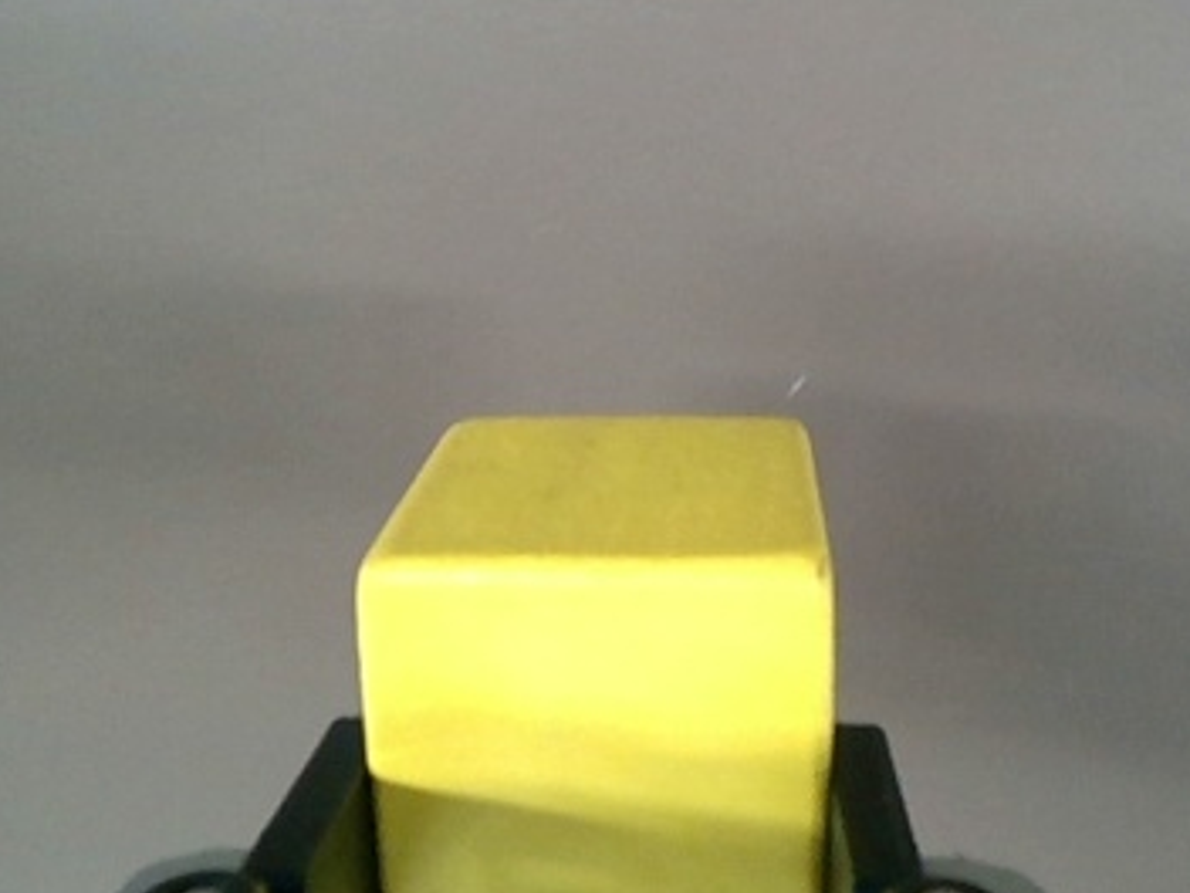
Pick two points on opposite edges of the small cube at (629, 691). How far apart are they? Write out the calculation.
True size ≈ 5.0 cm
Edge pixels: (363, 691), (833, 691)
Size in pixels = 833 − 363 = 470 px
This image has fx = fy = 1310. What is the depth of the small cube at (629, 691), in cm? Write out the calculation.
Distance from the camera = focal length × true size / size in pixels = 1310 × 5.0 / 470 = 13.9 cm
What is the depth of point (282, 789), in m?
0.340
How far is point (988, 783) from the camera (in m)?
0.328
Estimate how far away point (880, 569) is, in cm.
31.6
